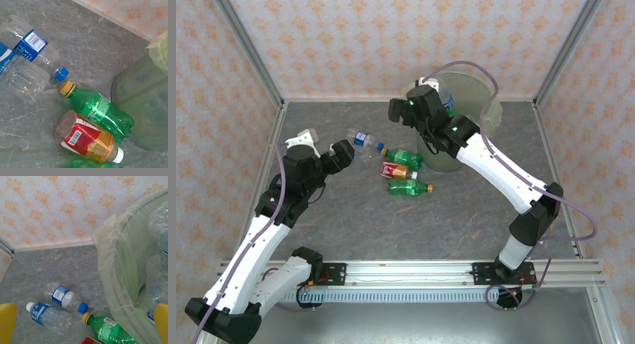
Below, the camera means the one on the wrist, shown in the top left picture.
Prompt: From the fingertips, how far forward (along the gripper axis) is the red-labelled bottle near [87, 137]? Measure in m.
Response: 0.180 meters.

